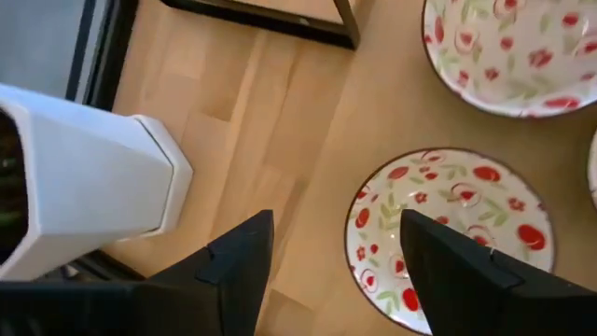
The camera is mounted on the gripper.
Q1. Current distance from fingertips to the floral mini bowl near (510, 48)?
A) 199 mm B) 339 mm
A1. A

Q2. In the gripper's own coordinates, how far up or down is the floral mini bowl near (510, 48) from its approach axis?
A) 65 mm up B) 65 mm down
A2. A

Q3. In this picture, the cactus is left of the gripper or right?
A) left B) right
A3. A

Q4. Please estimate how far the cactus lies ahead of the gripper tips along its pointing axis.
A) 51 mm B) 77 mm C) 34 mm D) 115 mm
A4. B

